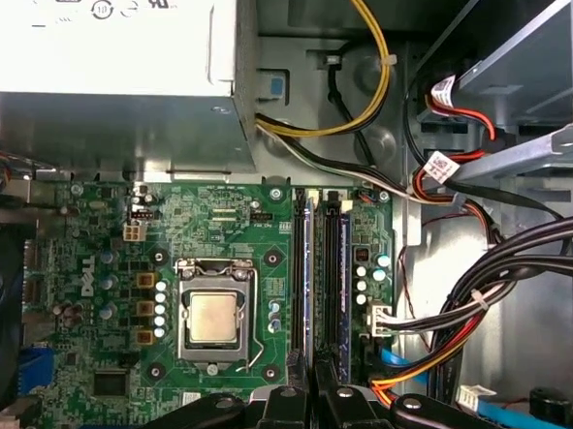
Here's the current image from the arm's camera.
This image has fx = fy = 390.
Prompt: Of the two, the power supply seen at x=103, y=67 and the CPU socket seen at x=212, y=317, which one is farther back?
Response: Of the power supply seen at x=103, y=67 and the CPU socket seen at x=212, y=317, the more distant from the viewpoint is the CPU socket.

Prompt: Which one is deeper in the image, the spot at pixel x=481, y=153 or the spot at pixel x=503, y=328?
Response: In this photo, of the spot at pixel x=503, y=328 and the spot at pixel x=481, y=153, the more distant one is the spot at pixel x=503, y=328.

Prompt: What distance separates the spot at pixel x=70, y=210 from the camera? Use mm.
Response: The estimated depth of the spot at pixel x=70, y=210 from the camera is 254 mm.

